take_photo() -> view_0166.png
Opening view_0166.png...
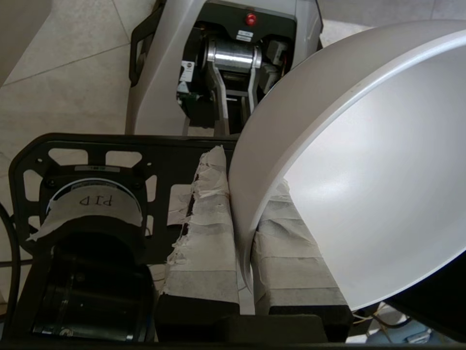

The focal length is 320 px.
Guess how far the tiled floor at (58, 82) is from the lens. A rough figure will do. 98 cm or so.
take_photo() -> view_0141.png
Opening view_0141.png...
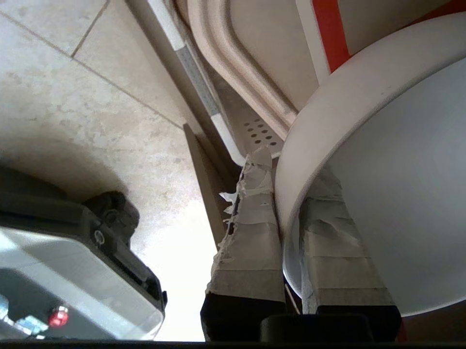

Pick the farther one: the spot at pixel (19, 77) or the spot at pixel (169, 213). The spot at pixel (169, 213) is further away.
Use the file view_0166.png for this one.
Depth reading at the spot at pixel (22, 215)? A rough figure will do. It's 30 cm away.
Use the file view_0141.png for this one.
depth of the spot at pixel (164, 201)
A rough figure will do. 71 cm from the camera.
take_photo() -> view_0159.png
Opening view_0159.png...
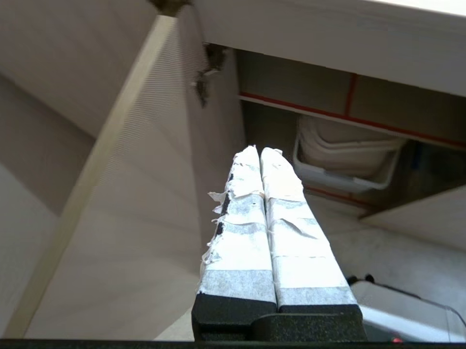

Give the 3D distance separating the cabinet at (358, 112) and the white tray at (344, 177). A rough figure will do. Around 25 cm, point to point.
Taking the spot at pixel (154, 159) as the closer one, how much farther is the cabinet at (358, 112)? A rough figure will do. Looks like 32 cm.
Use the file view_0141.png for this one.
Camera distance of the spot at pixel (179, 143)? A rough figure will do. It's 65 cm away.
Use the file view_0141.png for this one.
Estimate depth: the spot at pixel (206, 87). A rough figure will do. I'd say 33 cm.
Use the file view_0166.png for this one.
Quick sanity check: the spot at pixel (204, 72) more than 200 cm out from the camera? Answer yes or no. No
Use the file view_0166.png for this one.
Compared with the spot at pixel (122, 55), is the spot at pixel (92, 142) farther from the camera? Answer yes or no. No
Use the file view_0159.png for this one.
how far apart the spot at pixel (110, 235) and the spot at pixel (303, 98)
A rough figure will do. Approximately 49 cm.
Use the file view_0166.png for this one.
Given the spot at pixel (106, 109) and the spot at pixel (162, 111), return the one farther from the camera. The spot at pixel (106, 109) is farther.
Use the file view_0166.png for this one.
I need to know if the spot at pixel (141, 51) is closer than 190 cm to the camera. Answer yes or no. Yes
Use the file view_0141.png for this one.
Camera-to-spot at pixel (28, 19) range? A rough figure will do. It's 48 cm away.
